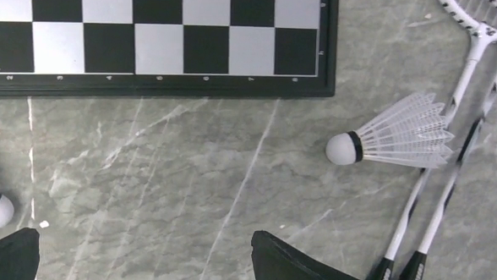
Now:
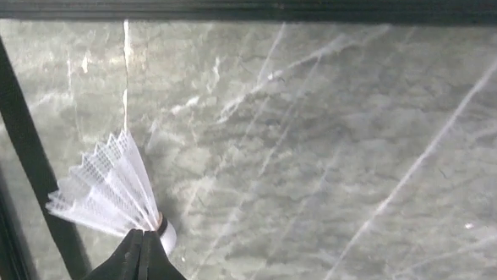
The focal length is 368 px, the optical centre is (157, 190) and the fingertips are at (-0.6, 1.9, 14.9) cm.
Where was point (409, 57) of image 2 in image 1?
[222, 118]
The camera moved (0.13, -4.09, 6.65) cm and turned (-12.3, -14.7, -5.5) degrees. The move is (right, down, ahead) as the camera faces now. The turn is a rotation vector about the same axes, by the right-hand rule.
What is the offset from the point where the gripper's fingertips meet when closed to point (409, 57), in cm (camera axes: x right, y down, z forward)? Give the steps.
Match in image 1: (222, 118)
Lens distortion: small
With the camera's turn undone = (222, 118) rotated by (12.3, 14.7, 5.5) degrees = (348, 33)
Parallax in x = 348 - 409 = -61 px
Pixels from centre = 348 - 157 = 191 px
Depth = (focal length × move right - pixels from centre × move ahead) / parallax = (368 × 0.13 - 191 × 6.65) / (-61) = (47.84 - 1270.15) / (-61) = -1222.31 / (-61) = 20.0 cm
Right of the camera ≈ 13.9 cm
Down from the camera ≈ -7.3 cm
Offset = (right, down, depth) - fingertips = (13.9, -7.3, 20.0) - (-0.6, 1.9, 14.9) = (14.5, -9.2, 5.1) cm
Between the fingers? no
